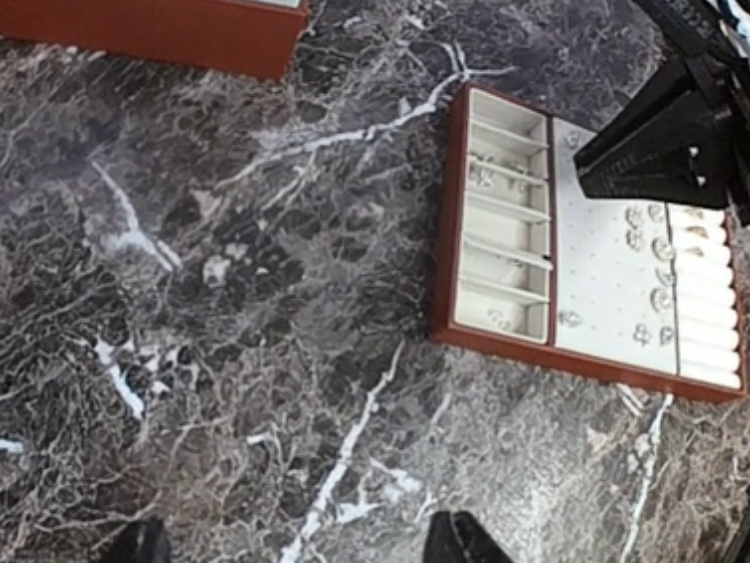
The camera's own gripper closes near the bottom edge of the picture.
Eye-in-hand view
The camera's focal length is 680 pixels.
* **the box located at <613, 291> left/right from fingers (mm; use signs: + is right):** 178
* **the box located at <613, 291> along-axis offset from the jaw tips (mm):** 232
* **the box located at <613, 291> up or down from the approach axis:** down
